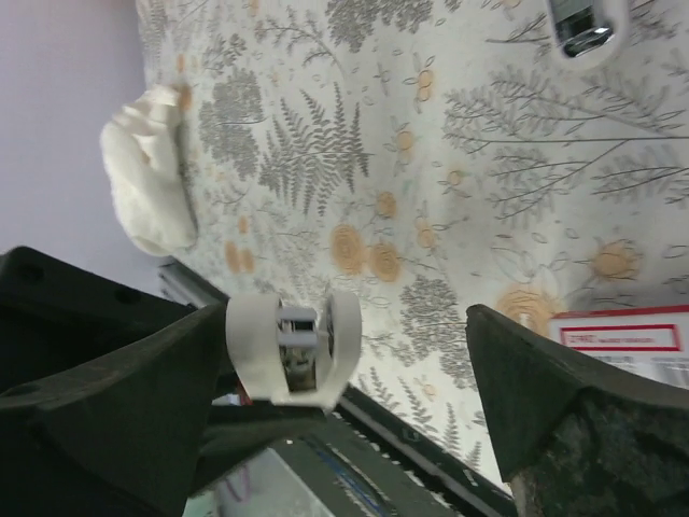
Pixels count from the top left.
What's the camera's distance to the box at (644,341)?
0.158 m or so.
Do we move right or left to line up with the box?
Should be right.
